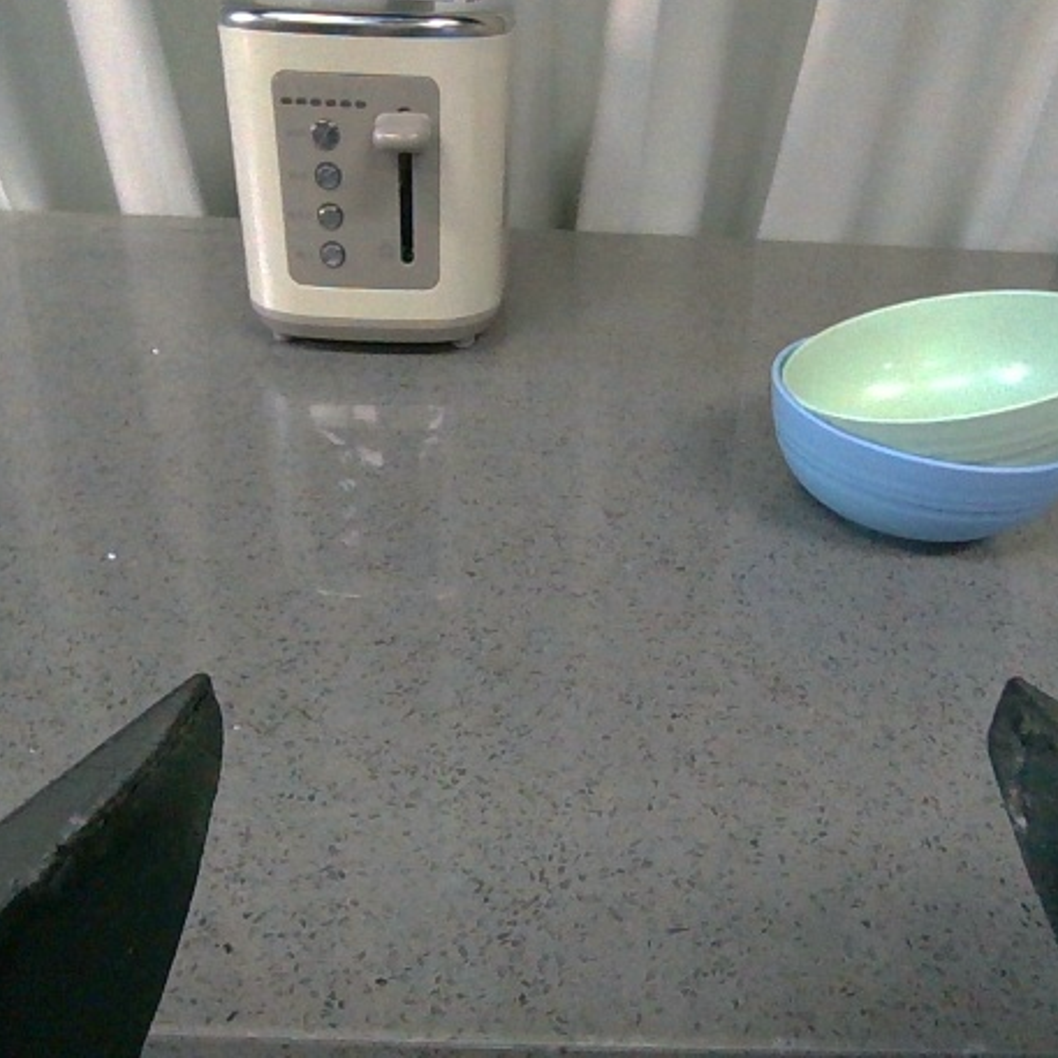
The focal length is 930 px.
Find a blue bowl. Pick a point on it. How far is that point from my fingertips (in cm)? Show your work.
Where the fingertips would meet: pixel (592, 710), depth ~ 10.2 cm
Blue bowl: pixel (894, 491), depth ~ 36.1 cm
Ahead = object depth - fingertip depth = 36.1 - 10.2 = 25.9 cm
Right of the fingertips ~ 14.1 cm
Down from the fingertips ~ -3.1 cm
Total distance = sqrt(ahead**2 + right**2 + down**2) = sqrt(25.9**2 + 14.1**2 + (-3.1)**2) = 29.7 cm
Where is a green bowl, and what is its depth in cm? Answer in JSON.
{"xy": [992, 376], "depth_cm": 43.2}
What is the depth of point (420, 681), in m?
0.317
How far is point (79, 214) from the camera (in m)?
0.789
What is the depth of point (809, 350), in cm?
43.4
